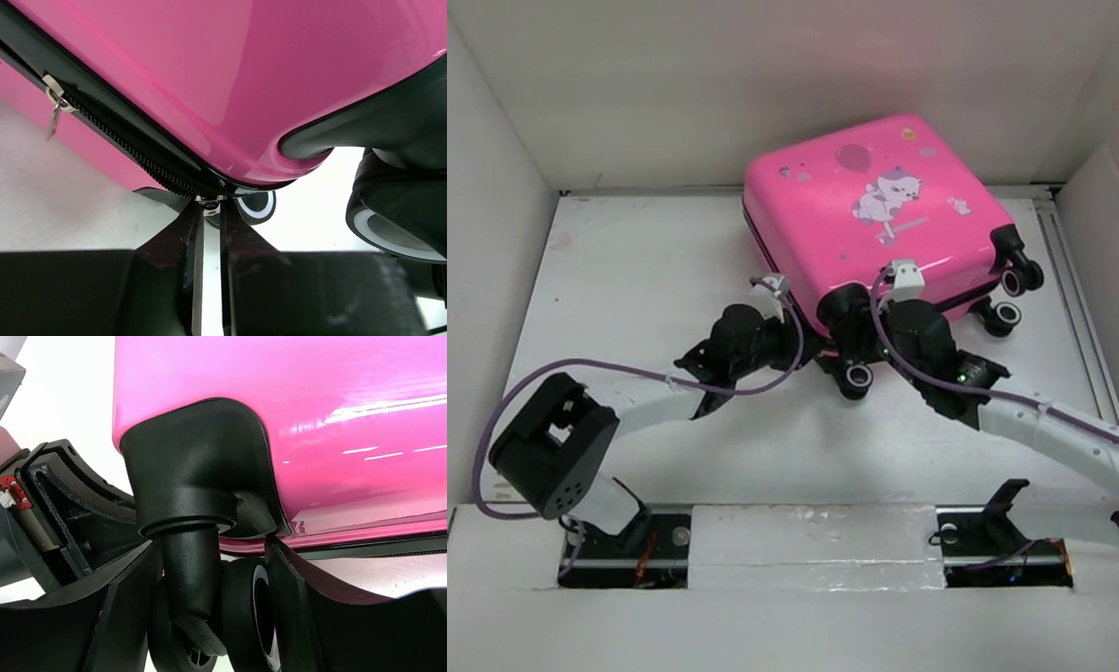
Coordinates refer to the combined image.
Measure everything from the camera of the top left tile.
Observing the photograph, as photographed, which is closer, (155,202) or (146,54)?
(146,54)

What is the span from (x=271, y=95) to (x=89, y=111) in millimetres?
74

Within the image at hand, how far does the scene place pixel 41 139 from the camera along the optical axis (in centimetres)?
20.2

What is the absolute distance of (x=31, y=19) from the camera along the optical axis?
93 millimetres

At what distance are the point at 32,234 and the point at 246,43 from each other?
0.195 meters

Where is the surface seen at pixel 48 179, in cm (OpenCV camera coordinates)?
(-12.7, 0.8, 20.0)

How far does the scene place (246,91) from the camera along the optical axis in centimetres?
8.4

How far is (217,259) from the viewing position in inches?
10.45

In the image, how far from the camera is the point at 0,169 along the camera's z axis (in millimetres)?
185

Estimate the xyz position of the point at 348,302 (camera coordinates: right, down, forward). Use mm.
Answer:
(14, 15, 30)

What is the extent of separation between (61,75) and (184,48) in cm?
5.6

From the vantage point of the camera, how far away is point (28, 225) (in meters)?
0.187

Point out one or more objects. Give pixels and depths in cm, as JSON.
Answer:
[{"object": "black zipper", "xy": [132, 150], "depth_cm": 11.6}]

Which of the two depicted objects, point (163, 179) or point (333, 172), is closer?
point (163, 179)

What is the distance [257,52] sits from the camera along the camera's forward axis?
74mm

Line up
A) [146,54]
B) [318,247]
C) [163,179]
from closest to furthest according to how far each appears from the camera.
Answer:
1. [146,54]
2. [163,179]
3. [318,247]

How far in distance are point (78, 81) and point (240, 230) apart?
3.24 inches

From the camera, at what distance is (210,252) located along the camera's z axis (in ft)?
0.863
